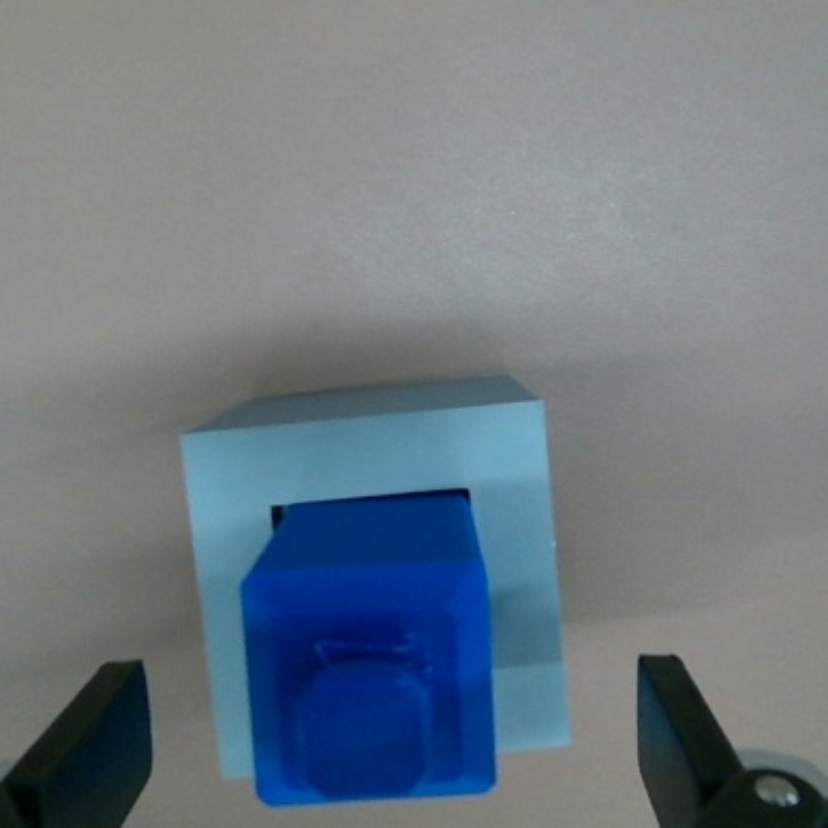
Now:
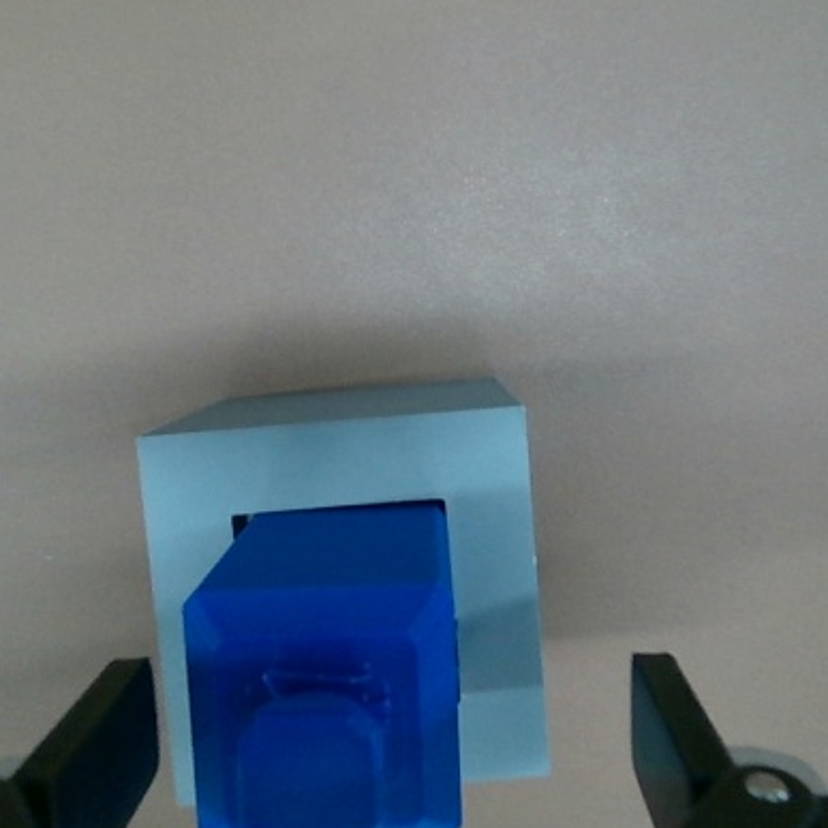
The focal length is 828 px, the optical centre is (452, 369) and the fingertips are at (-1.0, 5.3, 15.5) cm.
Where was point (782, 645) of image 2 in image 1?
[784, 626]
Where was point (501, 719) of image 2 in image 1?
[525, 693]
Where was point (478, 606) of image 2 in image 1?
[503, 586]
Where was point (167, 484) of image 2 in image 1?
[210, 478]
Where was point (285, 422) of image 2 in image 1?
[319, 419]
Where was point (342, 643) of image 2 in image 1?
[387, 616]
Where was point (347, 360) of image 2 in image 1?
[369, 360]
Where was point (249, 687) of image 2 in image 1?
[303, 657]
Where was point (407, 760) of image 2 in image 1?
[448, 722]
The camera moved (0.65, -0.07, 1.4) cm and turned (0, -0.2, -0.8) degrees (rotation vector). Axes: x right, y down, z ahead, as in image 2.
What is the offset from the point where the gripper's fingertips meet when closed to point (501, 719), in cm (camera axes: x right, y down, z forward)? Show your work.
In image 1: (525, 693)
Lens distortion: small
Without the rotation = (525, 693) rotated by (0, 0.2, 0.8) degrees = (523, 694)
Parallax in y = 694 - 719 = -25 px
Pixels from centre = 694 - 369 = 325 px
Depth = (focal length * move down - pixels from centre * move ahead) / parallax = (828 * (-0.07) - 325 * 1.4) / (-25) = (-57.96 - 455) / (-25) = -512.96 / (-25) = 20.5 cm
Right of the camera = (x - centre x) * depth / focal length = (501 - 452) * 20.5 / 828 = 1.2 cm
Down from the camera = (y - centre y) * depth / focal length = (719 - 369) * 20.5 / 828 = 8.7 cm
Offset = (right, down, depth) - fingertips = (1.2, 8.7, 20.5) - (-1.0, 5.3, 15.5) = (2.2, 3.4, 5.0) cm
Between the fingers? no
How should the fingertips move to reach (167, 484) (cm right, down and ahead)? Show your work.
In image 1: (210, 478)
Lens distortion: small
Without the rotation = (210, 478) rotated by (0, 0.2, 0.8) degrees = (212, 475)
Parallax in x = 212 - 167 = 45 px
Pixels from centre = 212 - 452 = -240 px
Depth = (focal length * move right - pixels from centre * move ahead) / parallax = (828 * 0.65 - (-240) * 1.4) / 45 = (538.2 - (-336)) / 45 = 874.2 / 45 = 19.4 cm
Right of the camera = (x - centre x) * depth / focal length = (167 - 452) * 19.4 / 828 = -6.7 cm
Down from the camera = (y - centre y) * depth / focal length = (484 - 369) * 19.4 / 828 = 2.7 cm
Offset = (right, down, depth) - fingertips = (-6.7, 2.7, 19.4) - (-1.0, 5.3, 15.5) = (-5.7, -2.6, 3.9) cm
Between the fingers? no
